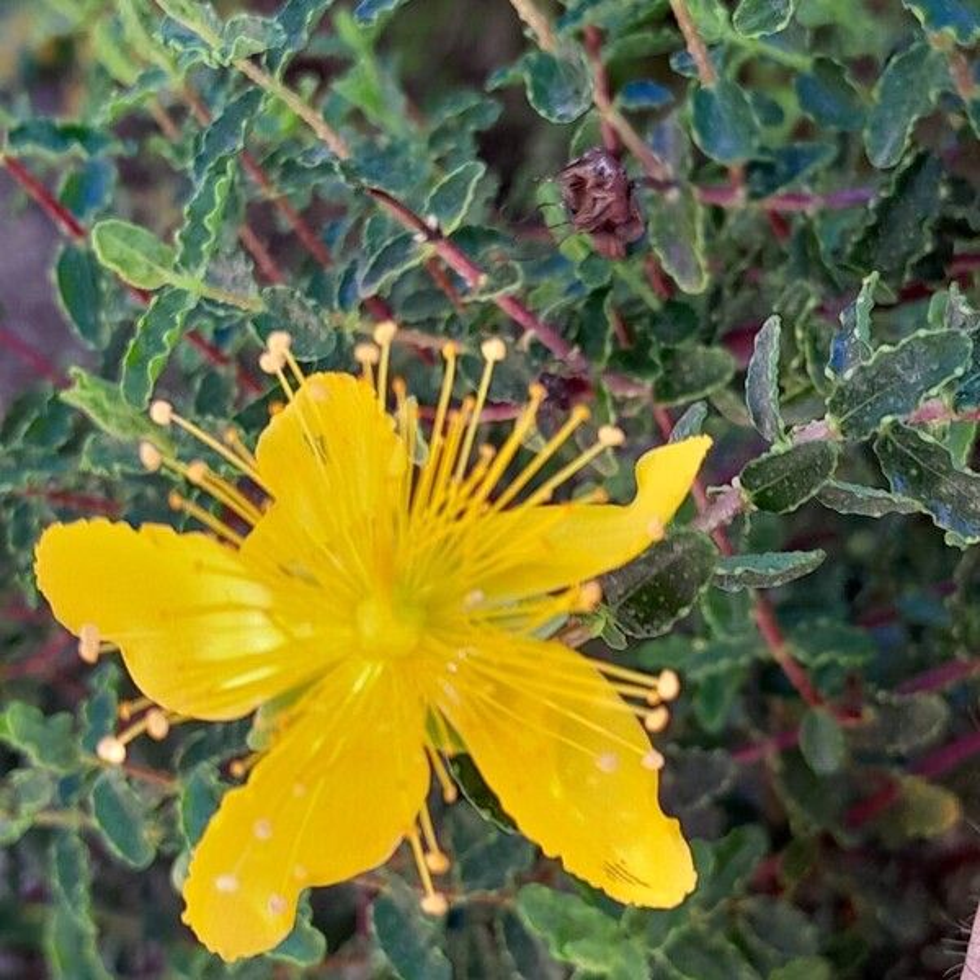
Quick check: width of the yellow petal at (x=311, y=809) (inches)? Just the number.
0.4
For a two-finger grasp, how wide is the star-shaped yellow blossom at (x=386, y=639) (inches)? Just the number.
1.7
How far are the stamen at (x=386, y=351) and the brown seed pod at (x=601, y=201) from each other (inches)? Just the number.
0.7
